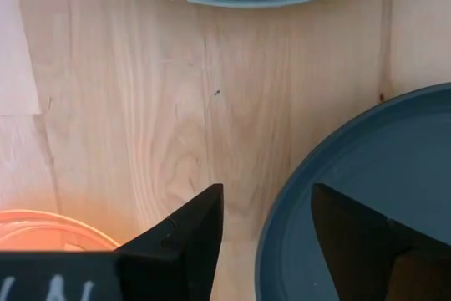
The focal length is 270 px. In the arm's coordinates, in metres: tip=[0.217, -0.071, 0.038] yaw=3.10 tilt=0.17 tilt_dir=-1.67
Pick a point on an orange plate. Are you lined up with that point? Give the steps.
Orange plate: at (18, 230)
Going straight down, the gripper lands at: (260, 170)
Error right in the picture ≈ -0.154 m
Error up in the picture ≈ -0.038 m
Picture right, in the arm's axes = (cos(yaw), sin(yaw)) = (cos(3.10), sin(3.10)) = (-0.999, 0.042)
Picture up, in the arm's axes = (-sin(yaw), cos(yaw)) = (-0.042, -0.999)
Move = error right × picture right + error up × picture up = -0.154 × (-0.999, 0.042) + (-0.038) × (-0.042, -0.999) = (0.155, 0.031) m
New position = tip + move = (0.217, -0.071) + (0.155, 0.031) = (0.372, -0.040) m
Length of the move = √(0.155² + 0.031²) = 0.158 m
Lined up (within 0.02 m)? 0.158 ≥ 0.02, so no
